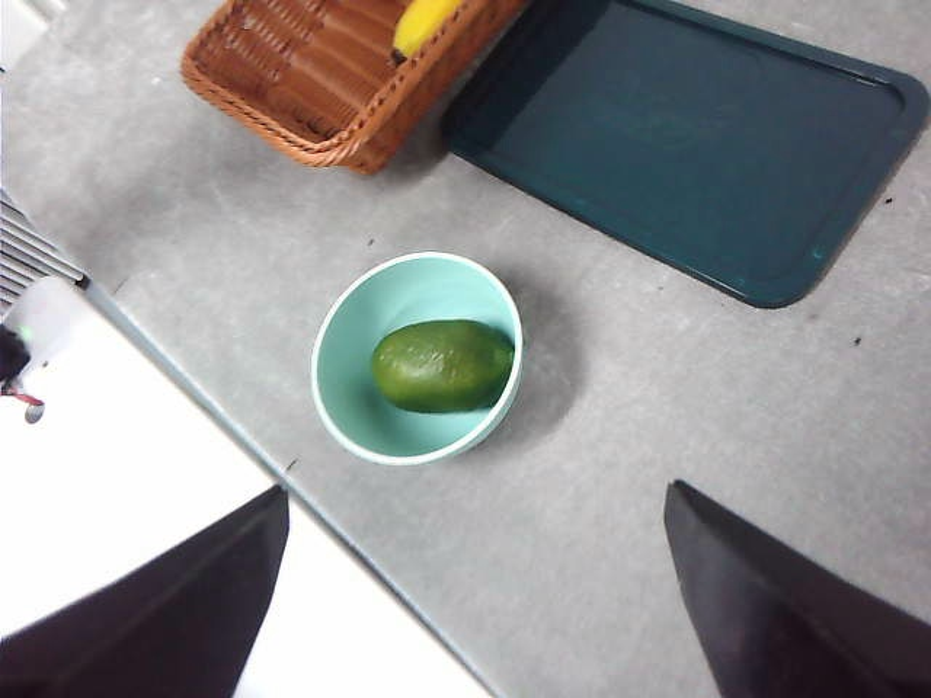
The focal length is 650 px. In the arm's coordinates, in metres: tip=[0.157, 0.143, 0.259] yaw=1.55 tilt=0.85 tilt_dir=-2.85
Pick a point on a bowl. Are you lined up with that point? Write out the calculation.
Bowl: pixel (348, 364)
Where the gripper would land if lowered straight down: (632, 594)
Error right in the image ~ -0.146 m
Error up in the image ~ 0.122 m
Image right, in the arm's axes = (cos(yaw), sin(yaw)) = (cos(1.55), sin(1.55)) = (0.021, 1.000)
Image up, in the arm's axes = (-sin(yaw), cos(yaw)) = (-1.000, 0.021)
Move = error right * image right + error up * image up = -0.146 * (0.021, 1.000) + 0.122 * (-1.000, 0.021) = (-0.125, -0.143) m
Target = tip + move = (0.157, 0.143) + (-0.125, -0.143) = (0.032, 0.000) m
Distance to move = sqrt((-0.125)**2 + (-0.143)**2) = 0.190 m
Lined up (within 0.02 m)? 0.190 >= 0.02, so no
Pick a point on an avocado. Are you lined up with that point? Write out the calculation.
Avocado: pixel (441, 364)
Where the gripper would land if lowered straight down: (632, 594)
Error right in the image ~ -0.083 m
Error up in the image ~ 0.110 m
Image right, in the arm's axes = (cos(yaw), sin(yaw)) = (cos(1.55), sin(1.55)) = (0.021, 1.000)
Image up, in the arm's axes = (-sin(yaw), cos(yaw)) = (-1.000, 0.021)
Move = error right * image right + error up * image up = -0.083 * (0.021, 1.000) + 0.110 * (-1.000, 0.021) = (-0.112, -0.081) m
Target = tip + move = (0.157, 0.143) + (-0.112, -0.081) = (0.045, 0.062) m
Distance to move = sqrt((-0.112)**2 + (-0.081)**2) = 0.138 m
Lined up (within 0.02 m)? 0.138 >= 0.02, so no
